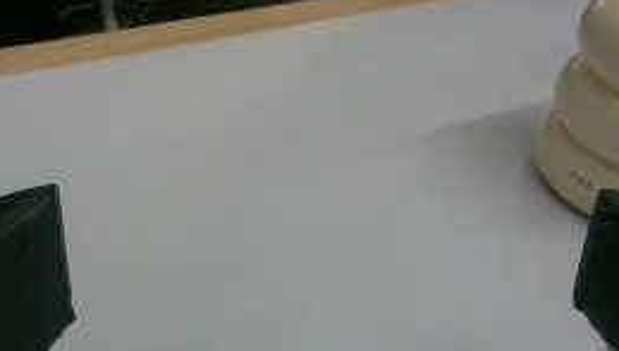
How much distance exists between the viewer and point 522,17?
0.48 m

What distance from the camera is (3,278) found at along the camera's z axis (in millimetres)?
68

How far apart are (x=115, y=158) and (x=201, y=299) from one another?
11.5cm

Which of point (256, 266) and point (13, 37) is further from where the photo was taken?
point (13, 37)

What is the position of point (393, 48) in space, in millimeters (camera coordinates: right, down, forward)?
(65, -100, 419)

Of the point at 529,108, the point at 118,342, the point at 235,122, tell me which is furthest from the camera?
the point at 529,108

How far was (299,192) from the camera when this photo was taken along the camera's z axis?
273 mm

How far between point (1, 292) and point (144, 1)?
7.083 feet

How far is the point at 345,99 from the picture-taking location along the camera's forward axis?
13.84 inches

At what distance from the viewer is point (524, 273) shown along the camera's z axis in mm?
239

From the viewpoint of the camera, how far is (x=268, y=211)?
10.25 inches

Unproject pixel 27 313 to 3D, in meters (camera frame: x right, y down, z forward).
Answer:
(-0.042, 0.021, 0.073)

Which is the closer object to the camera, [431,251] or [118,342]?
[118,342]

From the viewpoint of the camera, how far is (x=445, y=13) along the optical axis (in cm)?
48.7

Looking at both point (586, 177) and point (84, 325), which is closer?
point (84, 325)

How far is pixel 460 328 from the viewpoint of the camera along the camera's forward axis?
0.698ft

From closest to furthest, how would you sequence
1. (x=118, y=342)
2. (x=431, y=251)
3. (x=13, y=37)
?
(x=118, y=342)
(x=431, y=251)
(x=13, y=37)

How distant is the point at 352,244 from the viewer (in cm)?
24.5

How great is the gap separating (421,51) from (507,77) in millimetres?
68

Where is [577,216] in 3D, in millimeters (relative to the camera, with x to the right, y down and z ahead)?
(135, 21, 273)

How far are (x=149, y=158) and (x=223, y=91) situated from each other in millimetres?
84

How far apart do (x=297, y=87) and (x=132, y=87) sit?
114 mm

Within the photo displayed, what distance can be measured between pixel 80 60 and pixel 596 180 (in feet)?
1.22
